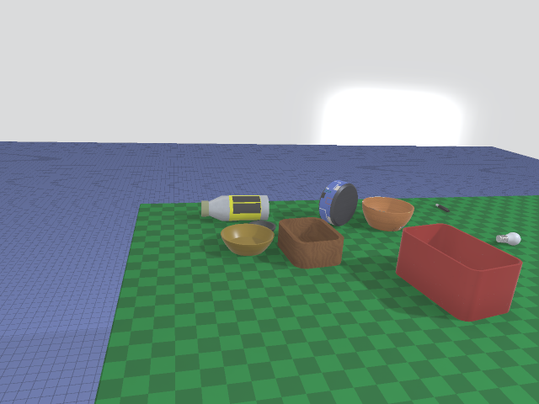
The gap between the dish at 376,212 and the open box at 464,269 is 0.115 m.
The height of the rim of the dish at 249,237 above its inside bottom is 0.019 m.
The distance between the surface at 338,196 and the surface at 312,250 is 0.174 m.
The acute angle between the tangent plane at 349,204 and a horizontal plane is 90°.
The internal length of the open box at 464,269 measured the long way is 0.134 m.
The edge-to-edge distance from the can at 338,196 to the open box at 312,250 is 0.049 m.
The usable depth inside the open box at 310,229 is 0.033 m.
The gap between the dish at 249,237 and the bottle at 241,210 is 0.059 m.
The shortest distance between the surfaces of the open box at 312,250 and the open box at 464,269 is 0.082 m.
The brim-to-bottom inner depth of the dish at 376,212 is 0.039 m.
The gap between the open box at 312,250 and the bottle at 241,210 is 0.079 m.
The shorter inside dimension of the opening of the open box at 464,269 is 0.083 m.
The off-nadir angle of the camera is 71°.
